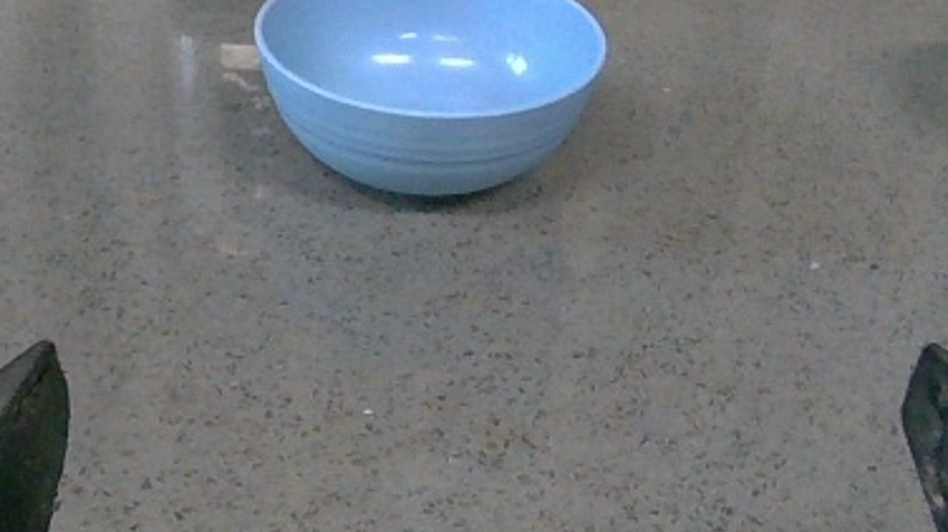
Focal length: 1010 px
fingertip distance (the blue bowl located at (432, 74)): 349 mm.
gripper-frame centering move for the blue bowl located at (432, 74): 14 mm right / 117 mm down.
